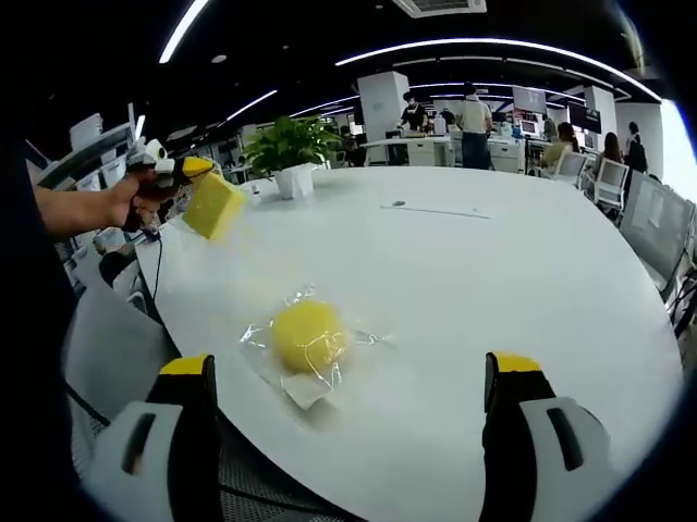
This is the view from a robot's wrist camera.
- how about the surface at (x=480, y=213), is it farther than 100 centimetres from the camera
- no
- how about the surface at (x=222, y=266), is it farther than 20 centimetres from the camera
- yes
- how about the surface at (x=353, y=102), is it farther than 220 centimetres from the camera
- yes
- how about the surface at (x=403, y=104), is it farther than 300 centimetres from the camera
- yes
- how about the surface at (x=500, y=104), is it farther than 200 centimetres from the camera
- yes
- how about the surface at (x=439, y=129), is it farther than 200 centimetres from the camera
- yes
